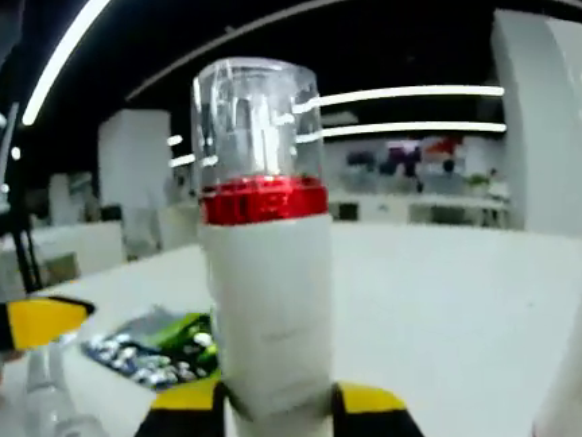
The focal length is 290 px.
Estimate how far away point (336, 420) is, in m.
0.09
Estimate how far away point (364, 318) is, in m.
0.27
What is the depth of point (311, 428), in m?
0.09
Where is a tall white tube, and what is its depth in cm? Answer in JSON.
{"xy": [256, 140], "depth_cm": 7.0}
